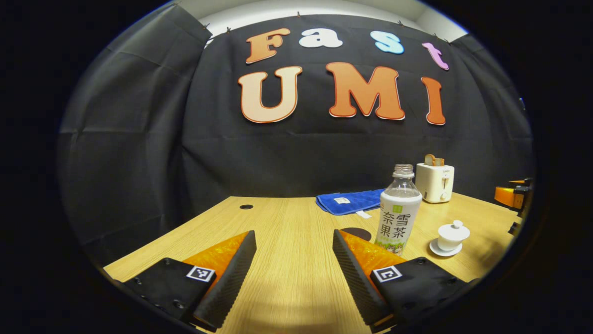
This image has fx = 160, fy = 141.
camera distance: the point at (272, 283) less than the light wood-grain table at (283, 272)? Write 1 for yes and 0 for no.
1
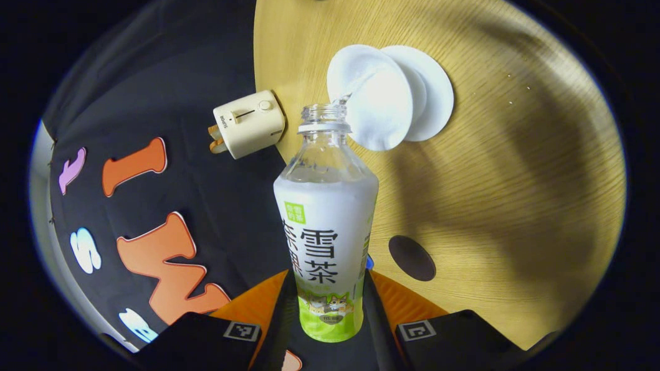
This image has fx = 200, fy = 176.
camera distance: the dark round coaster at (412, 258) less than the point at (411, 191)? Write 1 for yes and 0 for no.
0
